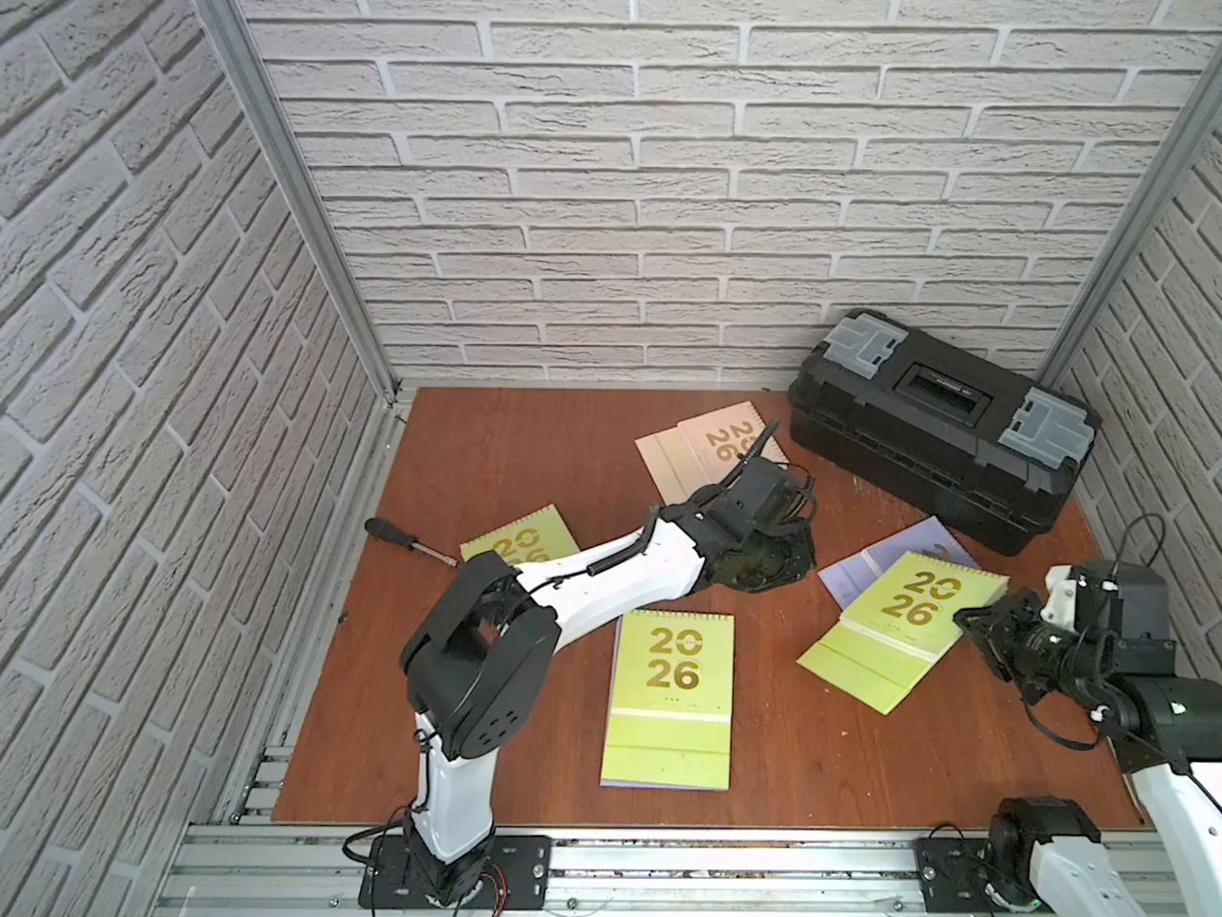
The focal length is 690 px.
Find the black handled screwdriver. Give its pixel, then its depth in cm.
(382, 527), 103.0 cm
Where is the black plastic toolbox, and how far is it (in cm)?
(984, 450), 92.8 cm
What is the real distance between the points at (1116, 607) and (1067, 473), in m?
0.393
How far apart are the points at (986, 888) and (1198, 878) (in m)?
0.345
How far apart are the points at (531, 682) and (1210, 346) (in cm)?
92.6
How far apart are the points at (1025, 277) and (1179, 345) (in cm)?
25.6
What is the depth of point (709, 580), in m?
0.663
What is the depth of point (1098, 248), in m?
1.066
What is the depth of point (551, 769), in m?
0.827
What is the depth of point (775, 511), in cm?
70.9
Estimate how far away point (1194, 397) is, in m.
0.906
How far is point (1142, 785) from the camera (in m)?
0.497
